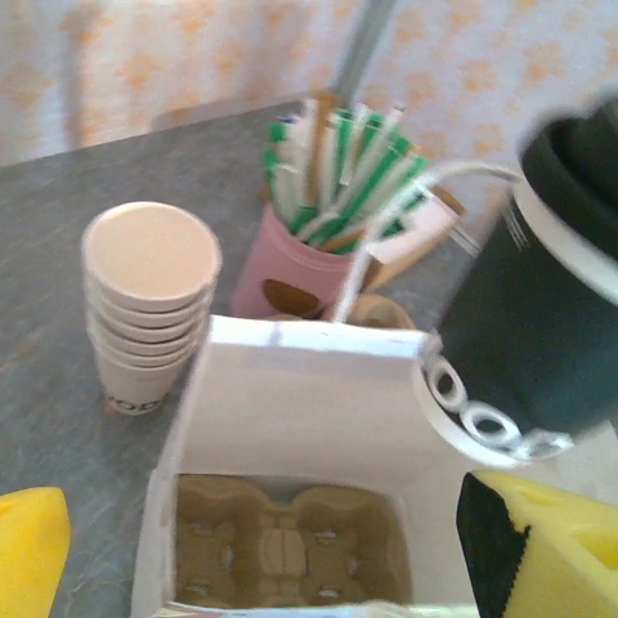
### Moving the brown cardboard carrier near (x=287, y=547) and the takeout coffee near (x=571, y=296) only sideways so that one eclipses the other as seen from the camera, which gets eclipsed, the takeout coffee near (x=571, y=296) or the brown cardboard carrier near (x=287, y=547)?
the brown cardboard carrier

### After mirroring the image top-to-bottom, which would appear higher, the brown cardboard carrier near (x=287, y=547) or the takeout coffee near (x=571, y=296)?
the brown cardboard carrier

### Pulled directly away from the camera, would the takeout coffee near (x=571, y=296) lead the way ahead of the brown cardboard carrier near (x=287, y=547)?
no

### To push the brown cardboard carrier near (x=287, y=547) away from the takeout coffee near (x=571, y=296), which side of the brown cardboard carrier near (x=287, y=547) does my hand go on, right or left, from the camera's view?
right

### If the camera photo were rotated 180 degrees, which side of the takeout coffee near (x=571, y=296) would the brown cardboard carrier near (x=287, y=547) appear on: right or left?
right

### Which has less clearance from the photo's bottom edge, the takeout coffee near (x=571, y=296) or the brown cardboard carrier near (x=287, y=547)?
the brown cardboard carrier

